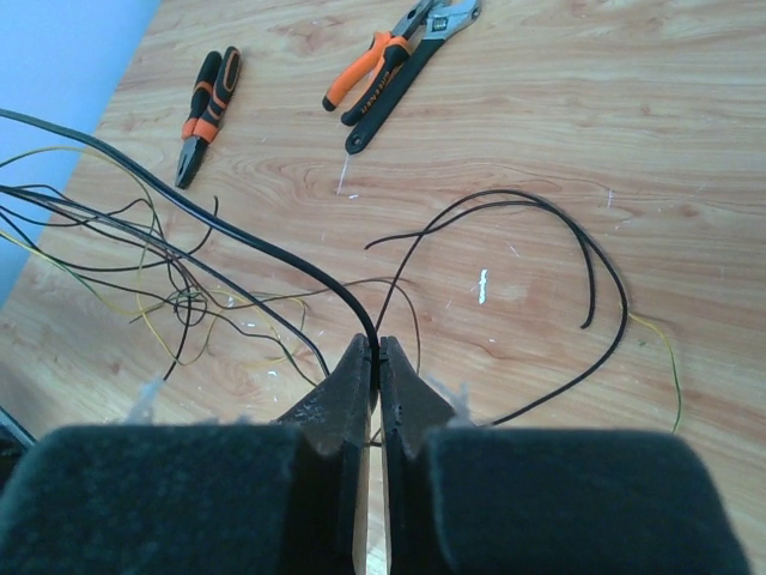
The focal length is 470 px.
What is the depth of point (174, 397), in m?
0.453
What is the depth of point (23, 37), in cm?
69.7
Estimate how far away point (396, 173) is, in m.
0.412
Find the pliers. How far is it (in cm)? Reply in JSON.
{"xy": [217, 78], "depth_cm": 57.5}
